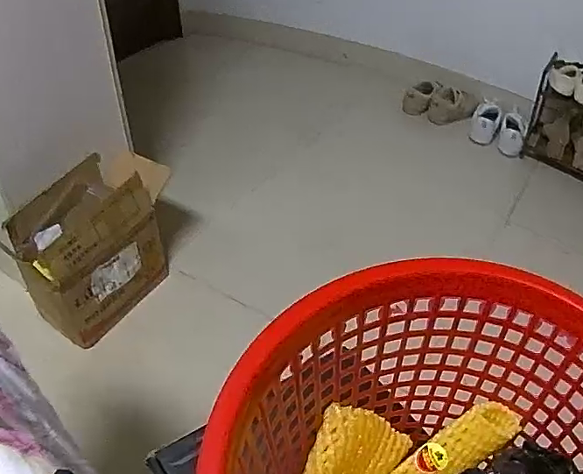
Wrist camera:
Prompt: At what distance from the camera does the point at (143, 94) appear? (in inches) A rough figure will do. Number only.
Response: 72

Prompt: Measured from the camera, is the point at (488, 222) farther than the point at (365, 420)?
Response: Yes

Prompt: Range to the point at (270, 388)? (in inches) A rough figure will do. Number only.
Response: 8

